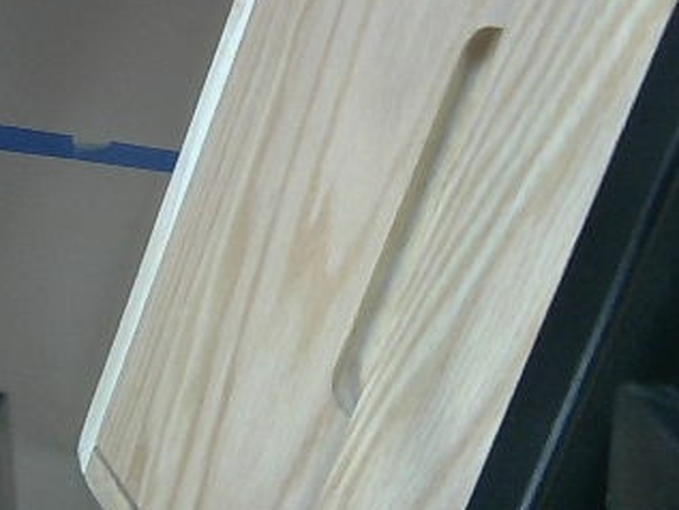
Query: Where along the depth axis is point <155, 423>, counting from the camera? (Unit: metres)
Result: about 0.397 m
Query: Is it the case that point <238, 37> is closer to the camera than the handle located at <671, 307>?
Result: nope
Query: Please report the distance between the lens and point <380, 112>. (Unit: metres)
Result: about 0.321 m
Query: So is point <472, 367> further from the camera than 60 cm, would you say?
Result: nope
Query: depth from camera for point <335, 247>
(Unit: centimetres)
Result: about 32.8 cm
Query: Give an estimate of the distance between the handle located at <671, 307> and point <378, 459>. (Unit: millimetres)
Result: about 102 mm
